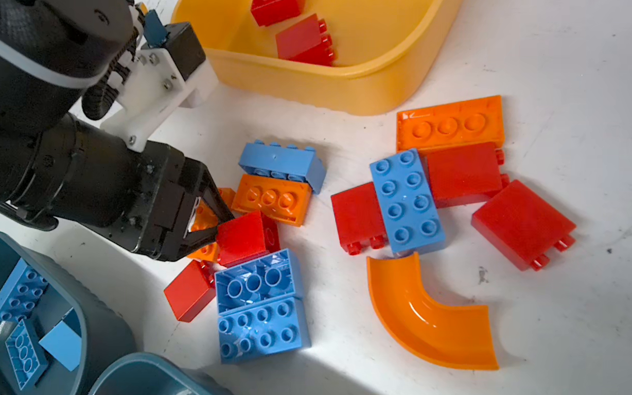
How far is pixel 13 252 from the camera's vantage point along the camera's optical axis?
331mm

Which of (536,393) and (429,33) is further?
(429,33)

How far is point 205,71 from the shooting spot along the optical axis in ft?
0.82

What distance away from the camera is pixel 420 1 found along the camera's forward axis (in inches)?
12.45

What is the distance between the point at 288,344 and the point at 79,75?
184mm

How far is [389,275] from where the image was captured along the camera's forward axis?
0.23 meters

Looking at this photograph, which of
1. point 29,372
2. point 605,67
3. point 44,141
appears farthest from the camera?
point 29,372

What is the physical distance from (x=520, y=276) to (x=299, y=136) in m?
0.19

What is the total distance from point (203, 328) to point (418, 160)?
0.20 meters

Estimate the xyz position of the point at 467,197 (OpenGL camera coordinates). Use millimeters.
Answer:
(91, -2, -234)

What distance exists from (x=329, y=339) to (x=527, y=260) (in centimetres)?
12.4

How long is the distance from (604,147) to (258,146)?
0.716 feet

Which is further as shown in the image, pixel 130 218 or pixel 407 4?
pixel 407 4

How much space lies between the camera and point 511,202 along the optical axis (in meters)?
0.22

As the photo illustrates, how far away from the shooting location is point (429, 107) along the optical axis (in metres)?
0.27

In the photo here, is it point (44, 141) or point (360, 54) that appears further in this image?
point (360, 54)

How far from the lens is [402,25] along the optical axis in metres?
0.31

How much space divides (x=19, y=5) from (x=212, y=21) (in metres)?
0.28

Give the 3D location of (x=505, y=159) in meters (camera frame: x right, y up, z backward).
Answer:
(0.119, 0.021, -0.249)

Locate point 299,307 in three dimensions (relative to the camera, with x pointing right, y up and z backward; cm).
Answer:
(-1.3, -7.3, -24.0)

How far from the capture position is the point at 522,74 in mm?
268

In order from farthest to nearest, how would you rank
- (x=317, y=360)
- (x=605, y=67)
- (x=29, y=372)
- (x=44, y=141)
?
(x=29, y=372) > (x=605, y=67) > (x=317, y=360) > (x=44, y=141)

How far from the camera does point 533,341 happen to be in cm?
20.6
